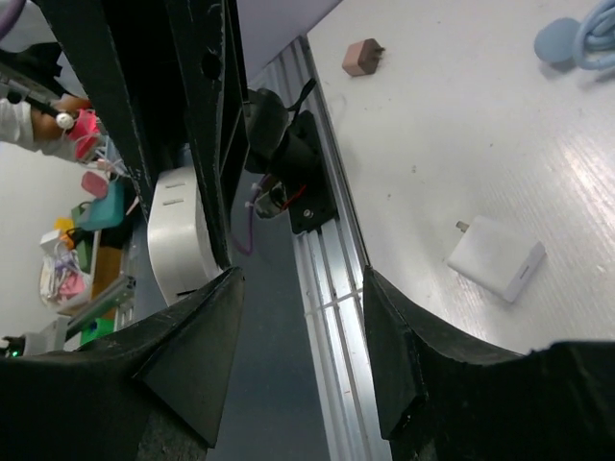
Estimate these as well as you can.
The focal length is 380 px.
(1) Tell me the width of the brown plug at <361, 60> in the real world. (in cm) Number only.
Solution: 4.9
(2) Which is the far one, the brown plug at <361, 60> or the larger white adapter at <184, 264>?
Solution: brown plug
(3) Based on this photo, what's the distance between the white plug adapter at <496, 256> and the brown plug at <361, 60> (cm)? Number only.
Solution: 33.9
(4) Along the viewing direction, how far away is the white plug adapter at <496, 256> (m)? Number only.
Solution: 0.310
